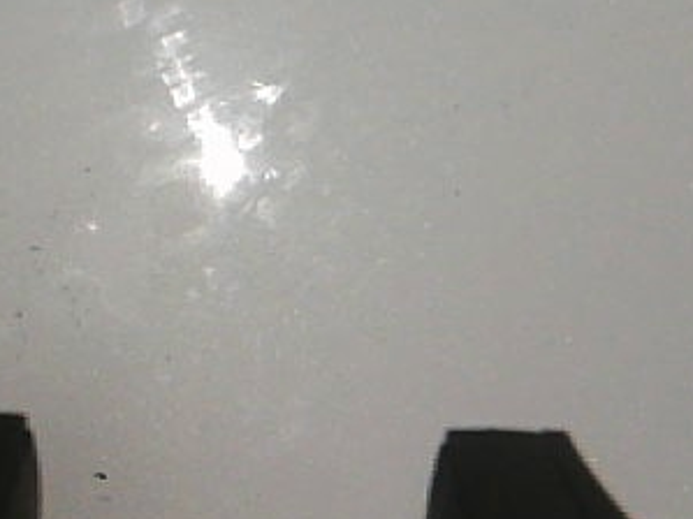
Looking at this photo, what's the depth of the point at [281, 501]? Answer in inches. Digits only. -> 11.6
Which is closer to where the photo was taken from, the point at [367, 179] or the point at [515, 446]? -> point at [515, 446]
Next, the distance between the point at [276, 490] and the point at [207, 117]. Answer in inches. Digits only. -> 4.6
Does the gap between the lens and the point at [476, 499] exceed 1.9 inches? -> Yes.
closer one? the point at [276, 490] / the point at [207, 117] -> point at [276, 490]
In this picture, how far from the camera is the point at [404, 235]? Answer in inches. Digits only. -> 12.9
